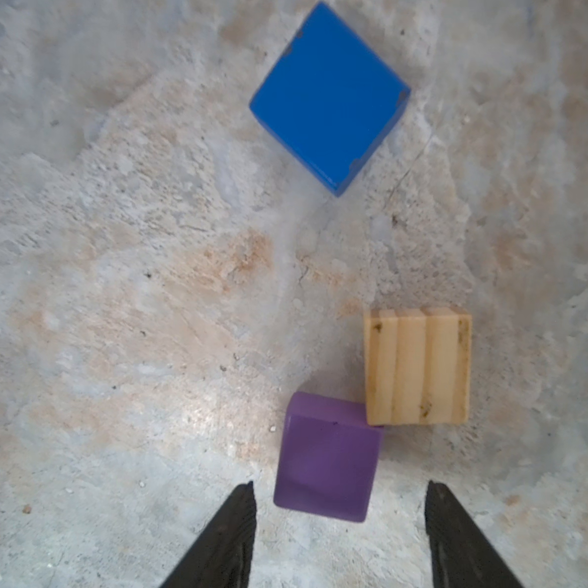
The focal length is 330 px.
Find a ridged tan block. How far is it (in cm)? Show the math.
Location: (417, 365)
Endpoints: (417, 309), (419, 423)
Size in pixels = √((419 − 417)² + (423 − 309)²) = 114 px
Physical size ≈ 3.1 cm
Distance from the camera = focal length × physical size / size in pixels = 330 × 3.1 / 114 = 9.0 cm
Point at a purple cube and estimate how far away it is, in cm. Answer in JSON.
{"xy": [326, 456], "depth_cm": 9.9}
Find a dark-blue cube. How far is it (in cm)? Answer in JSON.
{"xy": [328, 98], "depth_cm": 8.3}
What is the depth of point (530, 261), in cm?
10.3
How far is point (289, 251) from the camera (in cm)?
10.6
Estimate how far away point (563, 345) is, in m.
0.107
